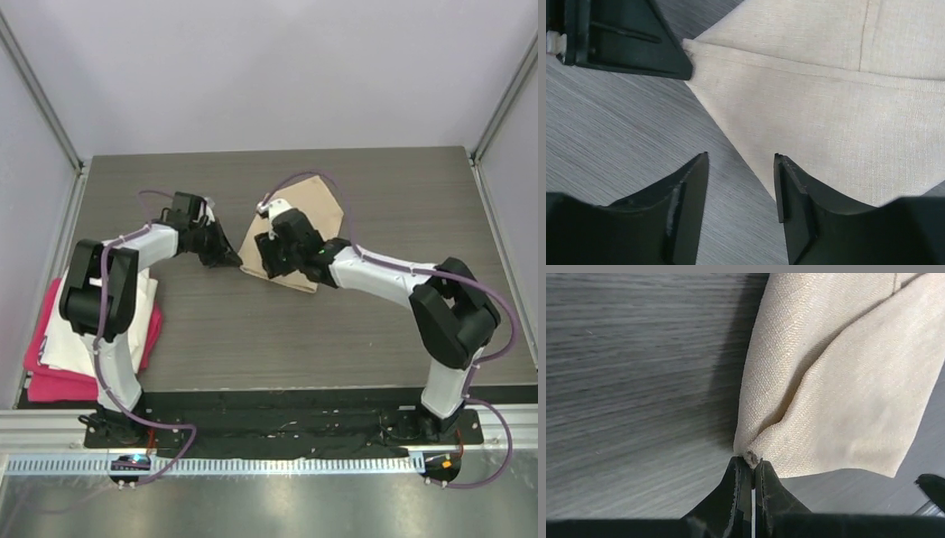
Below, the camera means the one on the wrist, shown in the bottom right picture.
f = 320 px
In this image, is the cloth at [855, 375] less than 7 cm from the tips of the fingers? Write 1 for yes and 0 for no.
0
